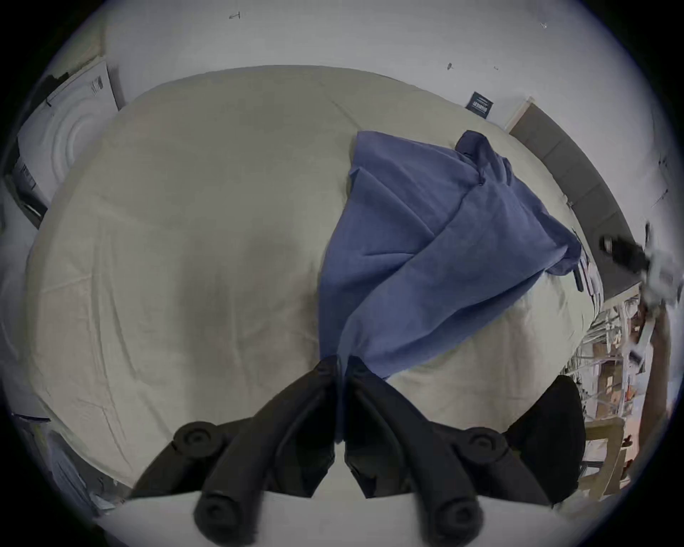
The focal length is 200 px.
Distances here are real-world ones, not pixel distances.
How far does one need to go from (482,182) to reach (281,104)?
0.385 metres

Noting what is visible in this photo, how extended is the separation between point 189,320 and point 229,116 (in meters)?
0.336

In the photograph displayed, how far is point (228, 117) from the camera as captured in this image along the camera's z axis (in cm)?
24.1

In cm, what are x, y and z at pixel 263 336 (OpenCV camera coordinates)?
(-6.0, 4.8, 14.3)

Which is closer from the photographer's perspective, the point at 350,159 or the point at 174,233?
the point at 174,233

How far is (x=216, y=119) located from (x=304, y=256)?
12.60 inches

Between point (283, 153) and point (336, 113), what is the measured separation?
0.171 m

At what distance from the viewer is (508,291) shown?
205mm

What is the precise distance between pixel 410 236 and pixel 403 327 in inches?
3.80

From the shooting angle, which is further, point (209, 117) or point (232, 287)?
point (209, 117)

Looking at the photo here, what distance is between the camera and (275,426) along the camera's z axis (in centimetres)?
5.0

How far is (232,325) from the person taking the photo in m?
0.141

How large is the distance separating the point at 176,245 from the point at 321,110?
328 millimetres

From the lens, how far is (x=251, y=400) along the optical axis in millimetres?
123

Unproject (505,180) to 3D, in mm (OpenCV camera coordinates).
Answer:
(313, -180, 276)

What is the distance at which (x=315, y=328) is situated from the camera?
15.4 centimetres

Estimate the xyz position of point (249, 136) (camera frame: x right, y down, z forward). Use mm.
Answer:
(-131, -196, 225)

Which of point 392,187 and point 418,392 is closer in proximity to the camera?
point 418,392

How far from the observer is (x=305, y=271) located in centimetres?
17.0

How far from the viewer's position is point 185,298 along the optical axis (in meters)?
0.138

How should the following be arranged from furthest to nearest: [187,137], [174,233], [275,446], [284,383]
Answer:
[187,137] → [174,233] → [284,383] → [275,446]

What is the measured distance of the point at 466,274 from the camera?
20.2cm

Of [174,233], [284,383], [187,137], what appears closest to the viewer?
[284,383]
